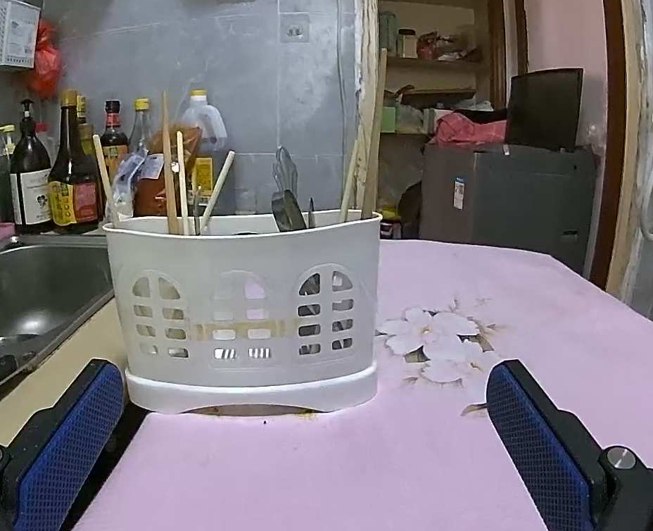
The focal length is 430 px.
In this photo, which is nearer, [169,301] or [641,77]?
[169,301]

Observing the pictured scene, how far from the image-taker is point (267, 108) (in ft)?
2.714

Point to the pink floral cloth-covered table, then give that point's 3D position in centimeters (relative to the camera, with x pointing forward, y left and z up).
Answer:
[369,505], at (20.3, -2.4, -12.7)

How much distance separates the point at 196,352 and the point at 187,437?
0.057 m

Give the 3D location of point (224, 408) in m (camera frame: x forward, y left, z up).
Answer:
(0.276, 0.068, -0.098)

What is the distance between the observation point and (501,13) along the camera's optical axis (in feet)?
5.839

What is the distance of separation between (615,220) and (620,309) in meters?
0.704

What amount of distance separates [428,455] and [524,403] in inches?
6.78

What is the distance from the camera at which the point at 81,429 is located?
0.080 m

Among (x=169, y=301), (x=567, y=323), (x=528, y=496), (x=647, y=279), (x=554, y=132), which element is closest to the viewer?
(x=528, y=496)

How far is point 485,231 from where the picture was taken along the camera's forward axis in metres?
1.272

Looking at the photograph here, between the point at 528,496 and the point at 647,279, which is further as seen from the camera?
the point at 647,279

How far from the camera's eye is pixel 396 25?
1941mm

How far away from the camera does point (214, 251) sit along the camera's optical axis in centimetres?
24.5

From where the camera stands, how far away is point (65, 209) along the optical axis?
2.200ft

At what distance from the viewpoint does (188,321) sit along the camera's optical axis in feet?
0.846

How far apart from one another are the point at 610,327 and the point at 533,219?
0.985 metres

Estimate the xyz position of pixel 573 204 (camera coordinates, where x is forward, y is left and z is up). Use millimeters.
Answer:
(1276, -834, 192)
